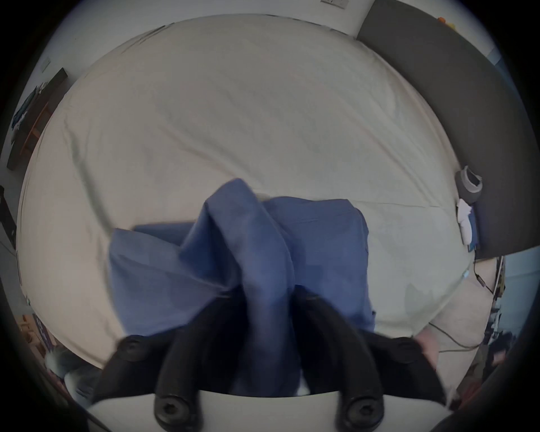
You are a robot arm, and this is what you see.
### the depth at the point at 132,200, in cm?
29.8 centimetres.

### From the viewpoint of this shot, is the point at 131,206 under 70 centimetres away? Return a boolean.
True

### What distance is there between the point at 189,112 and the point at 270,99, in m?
0.171 metres.

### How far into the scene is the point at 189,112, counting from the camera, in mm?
238 millimetres.

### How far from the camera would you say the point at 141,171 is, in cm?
29.0 centimetres.

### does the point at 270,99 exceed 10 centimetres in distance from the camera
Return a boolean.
True

